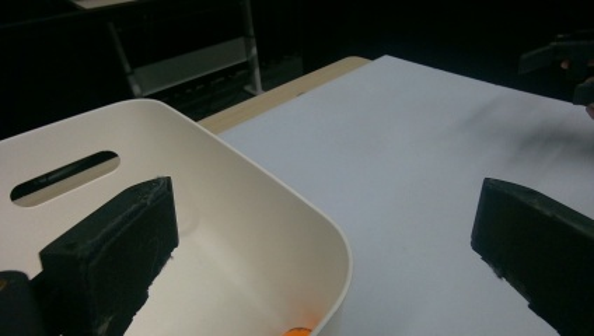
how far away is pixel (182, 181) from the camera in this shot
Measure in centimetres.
31.6 centimetres

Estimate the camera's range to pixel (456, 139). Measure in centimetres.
46.5 centimetres

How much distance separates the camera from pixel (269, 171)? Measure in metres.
0.426 metres

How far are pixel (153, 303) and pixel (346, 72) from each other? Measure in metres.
0.639 metres

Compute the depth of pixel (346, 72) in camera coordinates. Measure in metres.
0.741 metres

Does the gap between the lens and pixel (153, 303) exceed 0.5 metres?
nope

